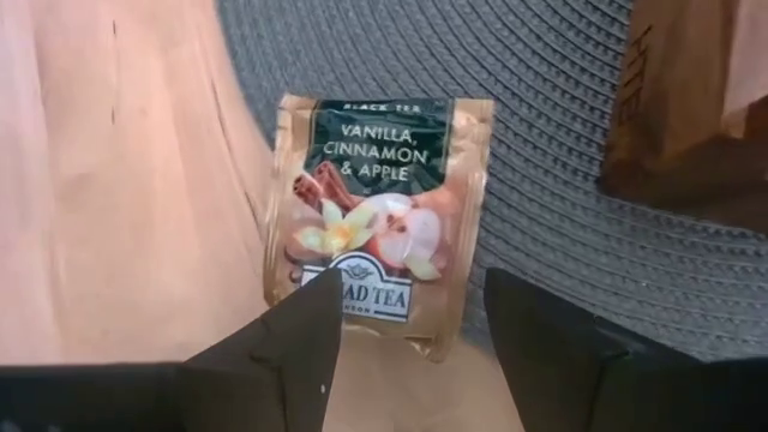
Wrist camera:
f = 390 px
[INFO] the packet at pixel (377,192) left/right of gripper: left
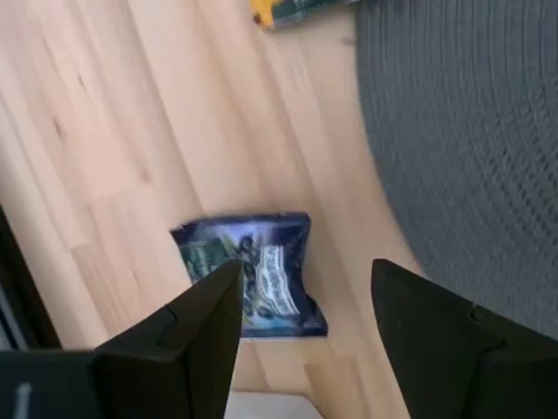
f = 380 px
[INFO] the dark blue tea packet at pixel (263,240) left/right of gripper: left
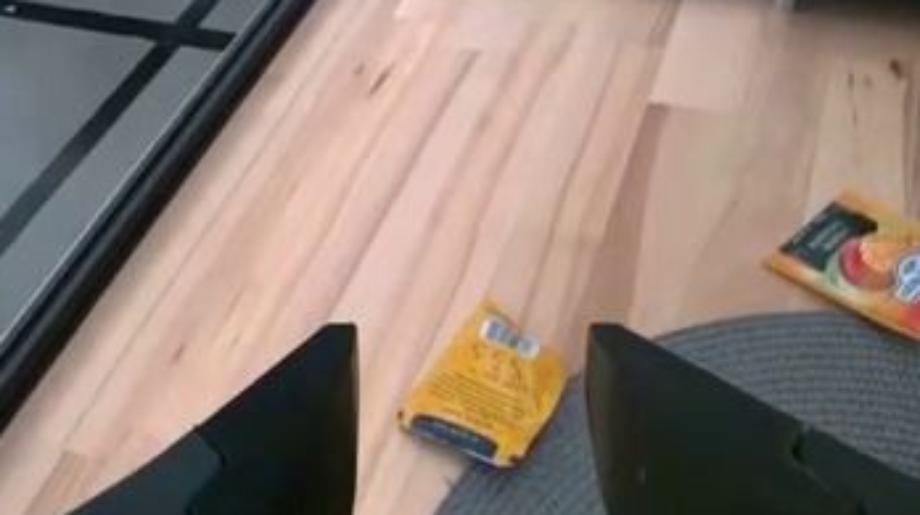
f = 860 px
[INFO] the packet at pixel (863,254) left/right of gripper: right
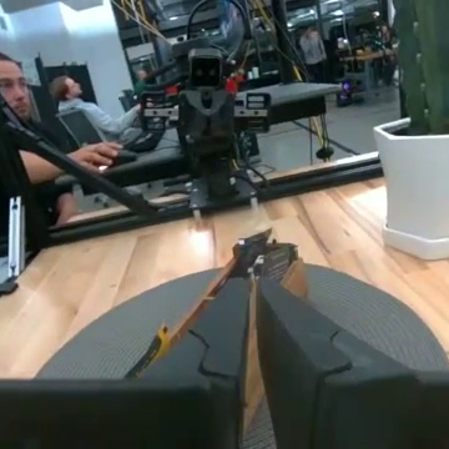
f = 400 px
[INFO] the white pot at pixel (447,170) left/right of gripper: right
